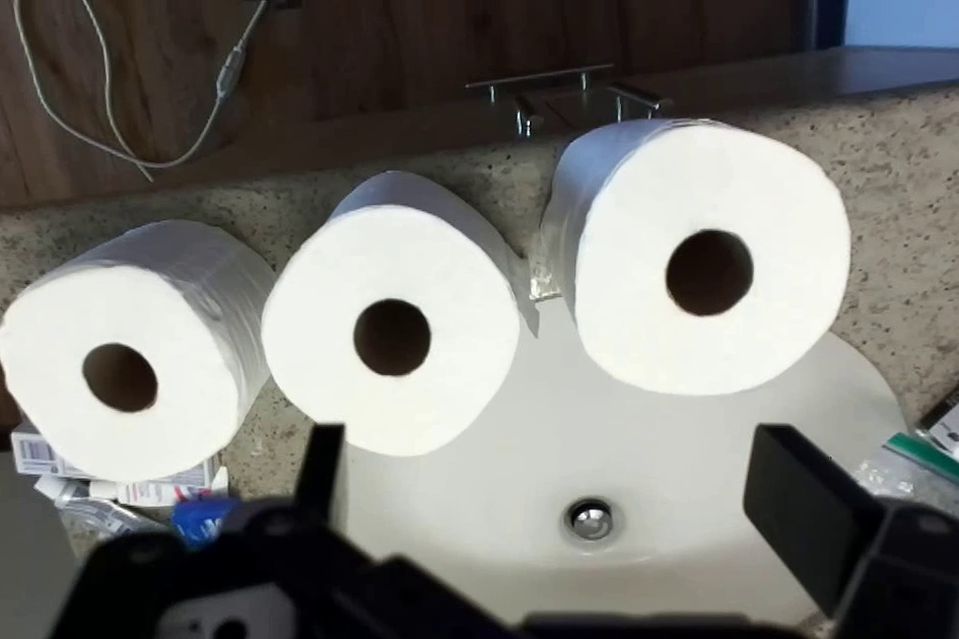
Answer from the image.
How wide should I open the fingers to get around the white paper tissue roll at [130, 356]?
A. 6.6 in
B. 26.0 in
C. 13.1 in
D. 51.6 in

A

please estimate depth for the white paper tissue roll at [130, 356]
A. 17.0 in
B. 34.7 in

A

